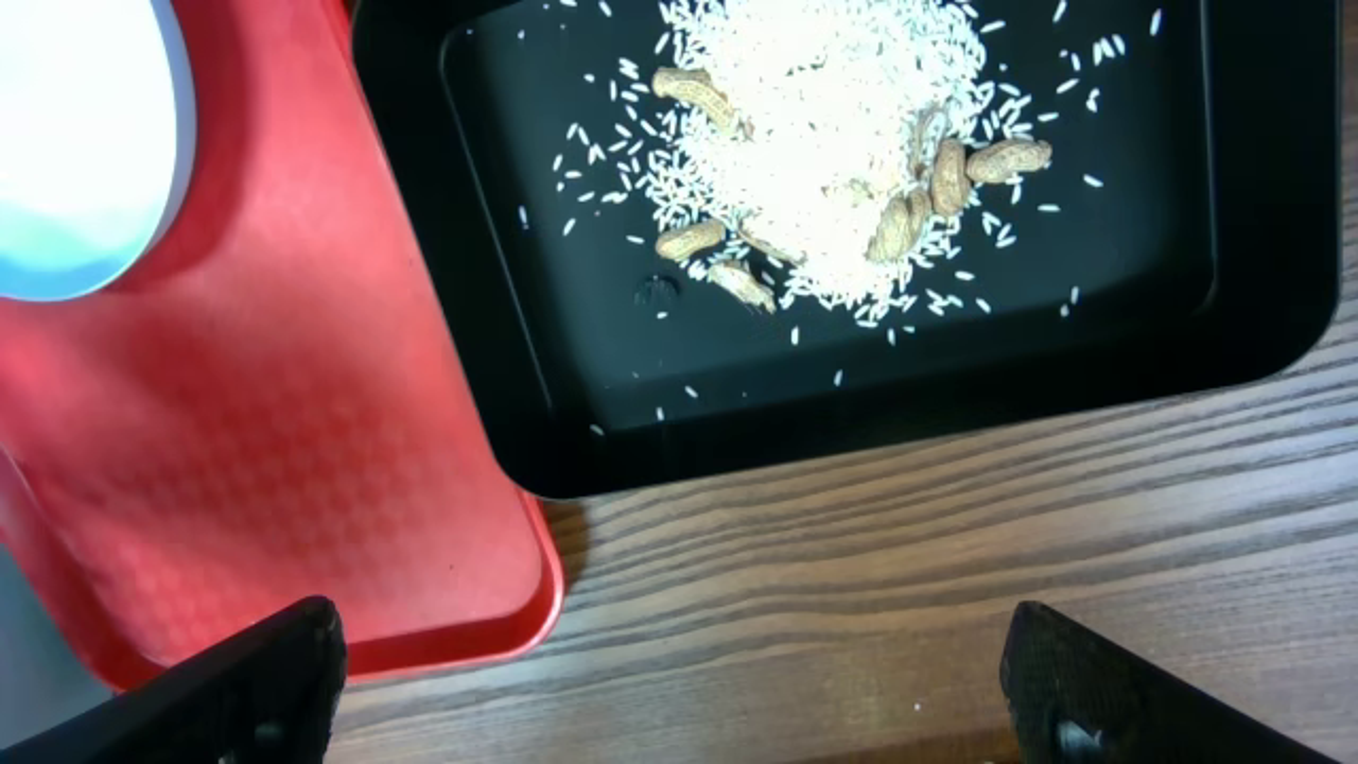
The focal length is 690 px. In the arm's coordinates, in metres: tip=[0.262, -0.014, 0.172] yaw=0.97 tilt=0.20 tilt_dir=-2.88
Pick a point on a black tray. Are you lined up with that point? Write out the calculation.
Black tray: at (1195, 247)
Spot straight below the gripper: (745, 334)
Gap right in the picture ≈ 0.149 m
Gap up in the picture ≈ 0.038 m
Picture right, in the arm's axes = (cos(yaw), sin(yaw)) = (cos(0.97), sin(0.97)) = (0.565, 0.825)
Picture up, in the arm's axes = (-sin(yaw), cos(yaw)) = (-0.825, 0.565)
Move = gap right × picture right + gap up × picture up = 0.149 × (0.565, 0.825) + 0.038 × (-0.825, 0.565) = (0.053, 0.144) m
Target = tip + move = (0.262, -0.014) + (0.053, 0.144) = (0.315, 0.130) m
Length of the move = √(0.053² + 0.144²) = 0.153 m
Lined up (within 0.02 m)? 0.153 ≥ 0.02, so no
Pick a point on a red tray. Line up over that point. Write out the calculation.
Red tray: at (242, 436)
Spot straight below the gripper: (745, 334)
Gap right in the picture ≈ -0.235 m
Gap up in the picture ≈ -0.060 m
Picture right, in the arm's axes = (cos(yaw), sin(yaw)) = (cos(0.97), sin(0.97)) = (0.565, 0.825)
Picture up, in the arm's axes = (-sin(yaw), cos(yaw)) = (-0.825, 0.565)
Move = gap right × picture right + gap up × picture up = -0.235 × (0.565, 0.825) + (-0.060) × (-0.825, 0.565) = (-0.083, -0.228) m
Target = tip + move = (0.262, -0.014) + (-0.083, -0.228) = (0.179, -0.242) m
Length of the move = √((-0.083)² + (-0.228)²) = 0.243 m
Lined up to begin with (within 0.02 m)? 0.243 ≥ 0.02, so no
